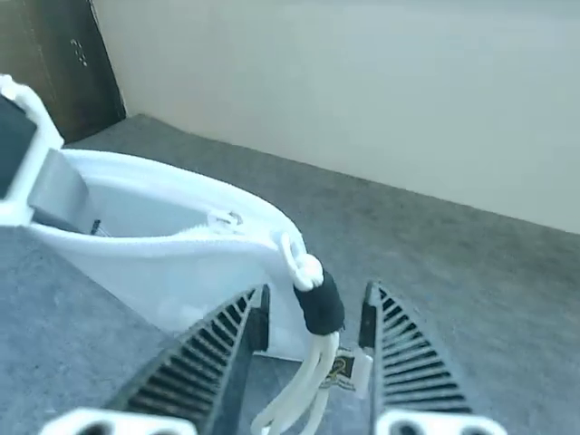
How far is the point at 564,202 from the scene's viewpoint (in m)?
0.41

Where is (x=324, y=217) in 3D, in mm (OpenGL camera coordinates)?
(26, 1, -450)

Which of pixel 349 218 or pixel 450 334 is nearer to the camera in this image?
pixel 450 334

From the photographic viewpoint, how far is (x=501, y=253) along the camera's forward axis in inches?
15.71

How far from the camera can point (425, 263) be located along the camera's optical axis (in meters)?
0.39

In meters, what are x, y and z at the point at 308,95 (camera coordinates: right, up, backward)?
(0.009, 0.150, -0.501)

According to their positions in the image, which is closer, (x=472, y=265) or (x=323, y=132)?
(x=472, y=265)

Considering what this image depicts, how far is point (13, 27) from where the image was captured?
1.723ft

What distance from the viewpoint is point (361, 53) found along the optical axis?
43.9cm

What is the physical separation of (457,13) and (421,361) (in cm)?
37.2

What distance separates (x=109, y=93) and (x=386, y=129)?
0.47 metres

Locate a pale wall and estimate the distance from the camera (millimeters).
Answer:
[362,82], 455 millimeters

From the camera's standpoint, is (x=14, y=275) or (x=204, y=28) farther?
(x=204, y=28)

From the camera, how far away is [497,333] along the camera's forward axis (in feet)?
1.06

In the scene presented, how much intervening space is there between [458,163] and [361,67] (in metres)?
0.15

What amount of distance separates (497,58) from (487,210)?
161 mm

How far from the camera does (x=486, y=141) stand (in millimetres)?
421

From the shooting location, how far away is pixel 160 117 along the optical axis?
0.67 m
